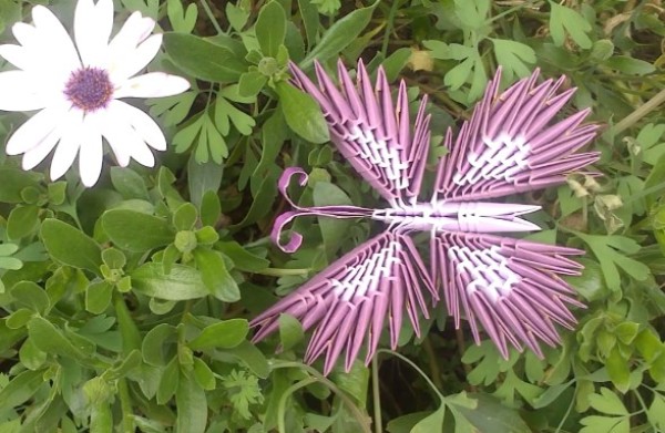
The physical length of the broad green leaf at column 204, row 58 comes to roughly 30 millimeters.
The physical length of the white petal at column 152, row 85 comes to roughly 27 millimeters.
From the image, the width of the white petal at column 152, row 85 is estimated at 9 millimeters.
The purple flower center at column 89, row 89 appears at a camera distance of 457 millimeters.
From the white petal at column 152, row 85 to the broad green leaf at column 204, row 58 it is 29 millimeters.
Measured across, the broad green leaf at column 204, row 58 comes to 14 millimeters.
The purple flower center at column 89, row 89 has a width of 17 millimeters.
